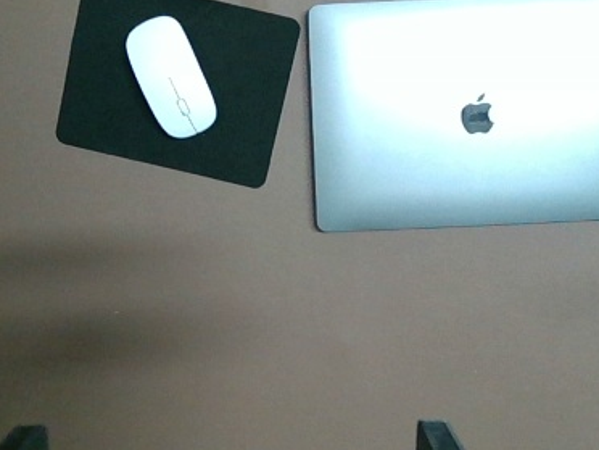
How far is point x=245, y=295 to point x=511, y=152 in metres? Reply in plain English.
Approximately 0.289 meters.
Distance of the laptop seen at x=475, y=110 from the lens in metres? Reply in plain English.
Close to 0.582 meters.
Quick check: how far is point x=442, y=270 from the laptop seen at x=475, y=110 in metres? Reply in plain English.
Best guess: 0.156 meters.
